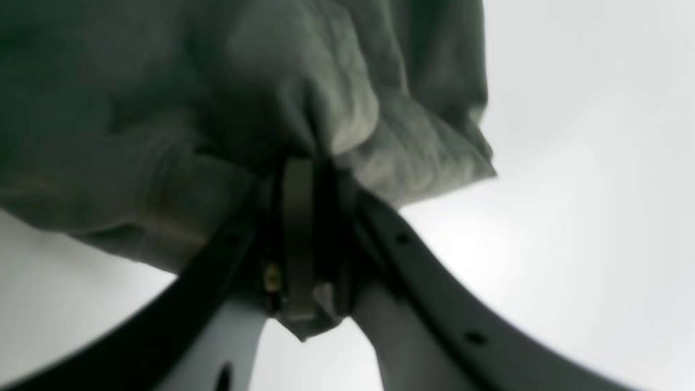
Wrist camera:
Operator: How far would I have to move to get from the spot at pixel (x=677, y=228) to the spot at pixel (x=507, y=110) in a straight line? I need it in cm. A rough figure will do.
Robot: 14 cm
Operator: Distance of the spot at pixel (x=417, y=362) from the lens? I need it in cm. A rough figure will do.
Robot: 7 cm
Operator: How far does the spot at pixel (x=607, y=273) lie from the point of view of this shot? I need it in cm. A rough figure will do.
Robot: 25 cm
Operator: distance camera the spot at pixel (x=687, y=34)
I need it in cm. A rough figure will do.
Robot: 23 cm
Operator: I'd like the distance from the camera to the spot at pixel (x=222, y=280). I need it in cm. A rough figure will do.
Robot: 7 cm
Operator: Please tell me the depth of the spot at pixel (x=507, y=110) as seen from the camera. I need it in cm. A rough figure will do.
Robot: 22 cm
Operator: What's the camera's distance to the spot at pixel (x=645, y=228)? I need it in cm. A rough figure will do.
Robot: 25 cm
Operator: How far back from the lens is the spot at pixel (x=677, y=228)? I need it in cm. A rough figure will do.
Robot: 25 cm
